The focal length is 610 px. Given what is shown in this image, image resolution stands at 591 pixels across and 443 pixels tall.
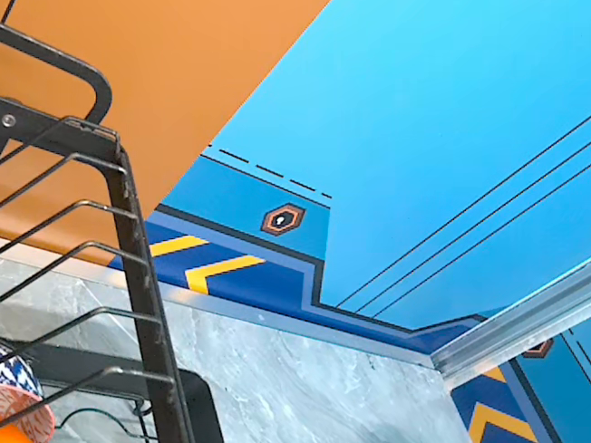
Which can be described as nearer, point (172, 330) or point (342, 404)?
point (172, 330)

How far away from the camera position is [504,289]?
3.005 feet

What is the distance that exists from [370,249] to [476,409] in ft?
1.219

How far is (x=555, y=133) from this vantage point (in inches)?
27.07

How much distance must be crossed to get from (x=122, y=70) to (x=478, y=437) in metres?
0.756

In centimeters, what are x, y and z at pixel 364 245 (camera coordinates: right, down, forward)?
(6.7, 2.6, 73.7)

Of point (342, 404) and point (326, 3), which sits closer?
point (326, 3)

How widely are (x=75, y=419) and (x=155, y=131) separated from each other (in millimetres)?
230

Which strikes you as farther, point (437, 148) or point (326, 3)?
point (437, 148)

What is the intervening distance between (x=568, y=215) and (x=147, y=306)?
0.688 meters

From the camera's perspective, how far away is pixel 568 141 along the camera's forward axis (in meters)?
0.705

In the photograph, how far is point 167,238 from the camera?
612mm

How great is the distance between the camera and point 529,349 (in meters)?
0.965

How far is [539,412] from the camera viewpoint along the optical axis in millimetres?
932

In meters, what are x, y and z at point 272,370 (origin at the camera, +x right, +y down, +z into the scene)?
(-0.030, 0.152, 0.676)

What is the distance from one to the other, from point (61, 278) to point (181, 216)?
133mm

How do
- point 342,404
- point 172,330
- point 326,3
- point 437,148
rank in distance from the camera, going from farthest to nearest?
point 342,404 → point 437,148 → point 172,330 → point 326,3

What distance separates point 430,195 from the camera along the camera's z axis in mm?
703

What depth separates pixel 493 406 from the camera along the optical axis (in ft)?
3.184

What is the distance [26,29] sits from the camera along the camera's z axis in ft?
1.299

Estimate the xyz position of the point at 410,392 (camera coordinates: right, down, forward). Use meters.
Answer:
(0.135, 0.209, 0.855)

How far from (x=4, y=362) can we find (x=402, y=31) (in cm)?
38.0

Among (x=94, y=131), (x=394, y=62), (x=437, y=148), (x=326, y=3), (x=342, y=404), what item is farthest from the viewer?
(x=342, y=404)
